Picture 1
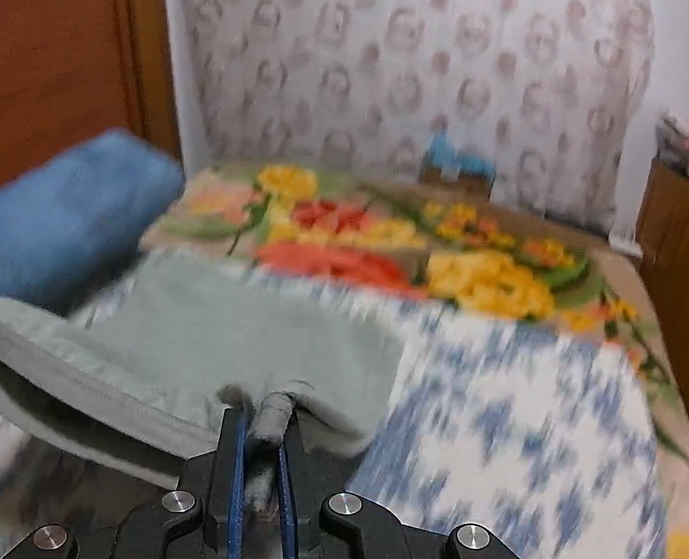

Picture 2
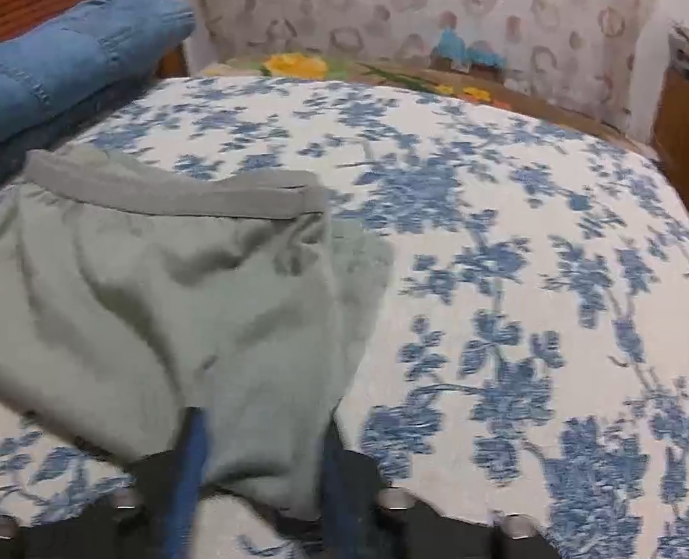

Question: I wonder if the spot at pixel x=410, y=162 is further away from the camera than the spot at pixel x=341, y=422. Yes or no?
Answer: Yes.

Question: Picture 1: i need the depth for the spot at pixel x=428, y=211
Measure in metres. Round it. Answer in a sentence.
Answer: The spot at pixel x=428, y=211 is at a depth of 1.2 m.

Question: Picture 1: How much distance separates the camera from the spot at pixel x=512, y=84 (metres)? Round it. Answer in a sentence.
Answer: The camera is separated from the spot at pixel x=512, y=84 by 1.6 m.

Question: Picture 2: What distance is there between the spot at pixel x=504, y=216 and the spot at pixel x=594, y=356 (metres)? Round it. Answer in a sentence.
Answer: From the spot at pixel x=504, y=216 to the spot at pixel x=594, y=356 it is 0.1 m.

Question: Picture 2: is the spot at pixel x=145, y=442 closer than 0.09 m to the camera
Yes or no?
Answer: No.

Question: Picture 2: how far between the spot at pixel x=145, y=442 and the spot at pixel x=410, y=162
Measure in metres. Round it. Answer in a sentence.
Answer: As the crow flies, the spot at pixel x=145, y=442 to the spot at pixel x=410, y=162 is 0.2 m.

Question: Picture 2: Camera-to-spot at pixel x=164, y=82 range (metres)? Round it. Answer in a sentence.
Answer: The picture puts the spot at pixel x=164, y=82 at a depth of 0.4 m.

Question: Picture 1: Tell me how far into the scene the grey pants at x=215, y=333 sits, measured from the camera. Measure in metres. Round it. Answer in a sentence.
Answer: The grey pants at x=215, y=333 have a depth from the camera of 0.3 m.

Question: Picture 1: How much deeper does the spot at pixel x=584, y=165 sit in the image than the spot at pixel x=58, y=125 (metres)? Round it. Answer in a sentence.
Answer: The front-to-back separation from the spot at pixel x=58, y=125 back to the spot at pixel x=584, y=165 is 0.8 m.

